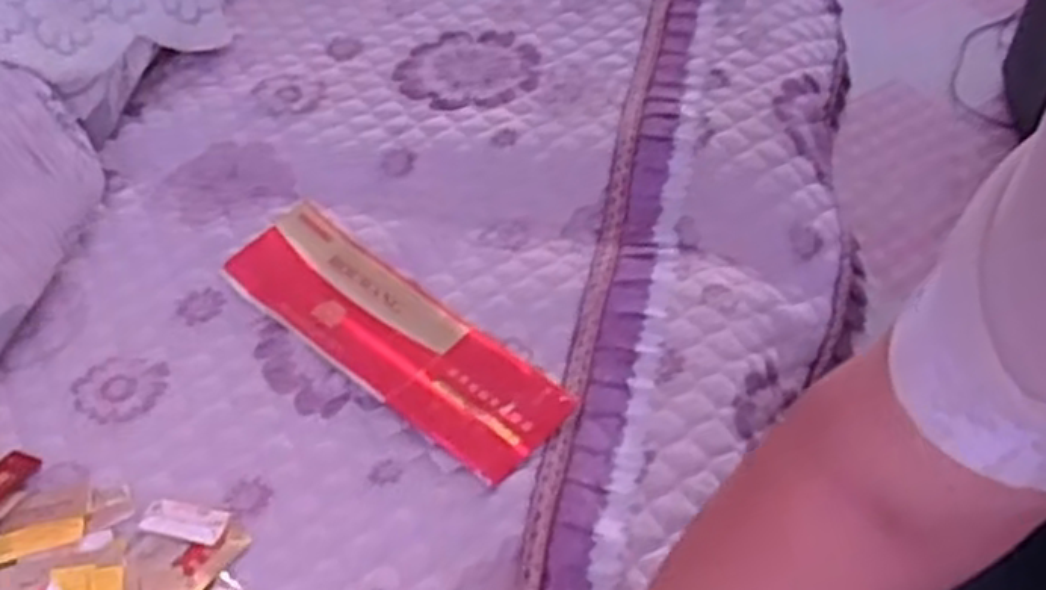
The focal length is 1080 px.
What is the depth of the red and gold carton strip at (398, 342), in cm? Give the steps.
Endpoints: (256, 237), (540, 447)
Actual size: about 24.5 cm
Size in pixels = sqrt((540 - 256)^2 + (447 - 237)^2) = 353 px
Distance = focal length * actual size / size in pixels = 1080 * 24.5 / 353 = 75.0 cm
